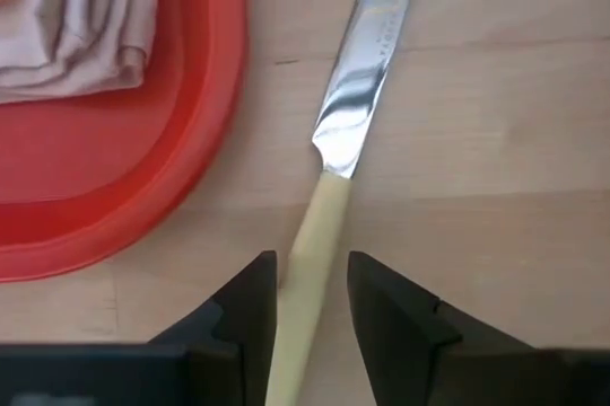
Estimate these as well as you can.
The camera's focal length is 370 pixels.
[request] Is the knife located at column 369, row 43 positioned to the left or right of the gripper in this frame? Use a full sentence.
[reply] From the hand's current position, the knife located at column 369, row 43 is to the right.
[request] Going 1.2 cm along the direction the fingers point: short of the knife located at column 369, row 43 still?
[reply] yes
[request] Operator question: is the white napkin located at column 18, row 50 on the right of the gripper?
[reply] no
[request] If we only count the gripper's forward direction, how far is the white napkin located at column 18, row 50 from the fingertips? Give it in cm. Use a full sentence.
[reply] Looking down the gripper's axis, the fingertips are behind the white napkin located at column 18, row 50 by 1.3 cm.
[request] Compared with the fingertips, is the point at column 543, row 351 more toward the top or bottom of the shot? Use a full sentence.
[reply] The point at column 543, row 351 is closer to the bottom edge than the fingertips.
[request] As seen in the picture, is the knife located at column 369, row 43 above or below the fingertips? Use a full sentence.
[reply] The knife located at column 369, row 43 appears above the fingertips in the picture.
